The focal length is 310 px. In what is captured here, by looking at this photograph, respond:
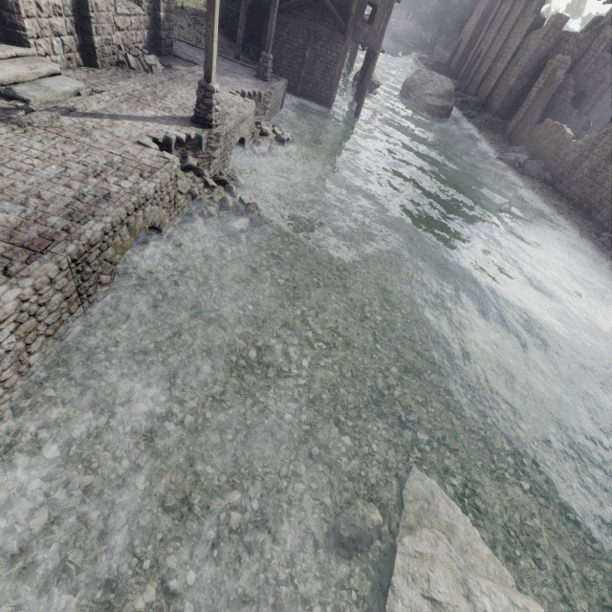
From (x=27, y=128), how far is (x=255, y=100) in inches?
449

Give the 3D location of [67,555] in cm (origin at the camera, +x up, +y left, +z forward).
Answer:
(-339, 324, 416)

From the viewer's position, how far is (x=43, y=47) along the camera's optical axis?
984 cm

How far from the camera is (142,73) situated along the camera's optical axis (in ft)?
42.4

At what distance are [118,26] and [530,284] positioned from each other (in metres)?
21.3

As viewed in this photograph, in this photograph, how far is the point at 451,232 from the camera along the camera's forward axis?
641 inches

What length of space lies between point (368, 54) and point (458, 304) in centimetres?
2447

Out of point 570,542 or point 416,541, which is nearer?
point 416,541

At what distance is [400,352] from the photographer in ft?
29.7

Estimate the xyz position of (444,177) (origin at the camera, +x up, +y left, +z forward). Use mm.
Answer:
(9496, -10202, 22594)

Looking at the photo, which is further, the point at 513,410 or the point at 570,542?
the point at 513,410

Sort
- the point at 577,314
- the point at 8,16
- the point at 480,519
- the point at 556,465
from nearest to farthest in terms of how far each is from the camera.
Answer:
the point at 480,519, the point at 556,465, the point at 8,16, the point at 577,314

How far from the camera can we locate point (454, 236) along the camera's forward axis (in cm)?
1596

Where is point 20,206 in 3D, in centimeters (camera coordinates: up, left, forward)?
(190, 543, 582)

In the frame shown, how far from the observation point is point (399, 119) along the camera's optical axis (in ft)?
102

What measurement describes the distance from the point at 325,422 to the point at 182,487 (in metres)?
3.05

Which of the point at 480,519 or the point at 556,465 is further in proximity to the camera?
the point at 556,465

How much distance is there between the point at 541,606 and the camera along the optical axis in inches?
204

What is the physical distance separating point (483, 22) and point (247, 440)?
228 feet

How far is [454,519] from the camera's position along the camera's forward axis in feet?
19.8

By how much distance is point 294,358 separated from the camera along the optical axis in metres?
7.64

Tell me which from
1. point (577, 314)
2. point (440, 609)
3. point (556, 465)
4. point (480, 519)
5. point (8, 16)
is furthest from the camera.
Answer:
point (577, 314)

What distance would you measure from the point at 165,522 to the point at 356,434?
3.92 meters
